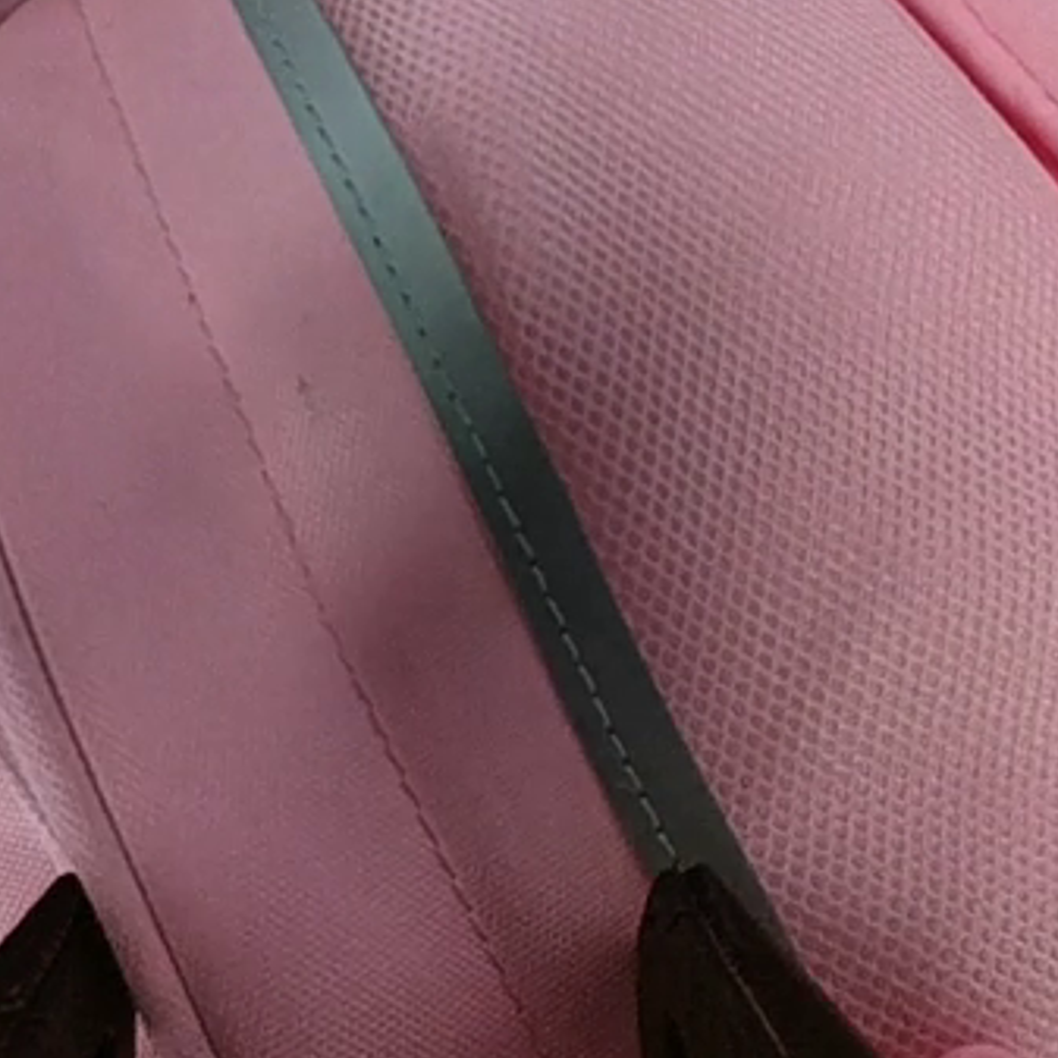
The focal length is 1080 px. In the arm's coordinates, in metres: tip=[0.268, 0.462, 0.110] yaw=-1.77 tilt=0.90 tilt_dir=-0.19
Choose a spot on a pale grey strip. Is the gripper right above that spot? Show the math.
Pale grey strip: pixel (453, 375)
Where the gripper would land: (422, 916)
Error right in the picture ≈ 0.004 m
Error up in the picture ≈ 0.058 m
Picture right, in the arm's axes = (cos(yaw), sin(yaw)) = (cos(-1.77), sin(-1.77)) = (-0.198, -0.980)
Picture up, in the arm's axes = (-sin(yaw), cos(yaw)) = (0.980, -0.198)
Move = error right × picture right + error up × picture up = 0.004 × (-0.198, -0.980) + 0.058 × (0.980, -0.198) = (0.056, -0.015) m
Goal = tip + move = (0.268, 0.462) + (0.056, -0.015) = (0.324, 0.447) m
Length of the move = √(0.056² + (-0.015)²) = 0.058 m
Lined up (within 0.02 m)? 0.058 ≥ 0.02, so no
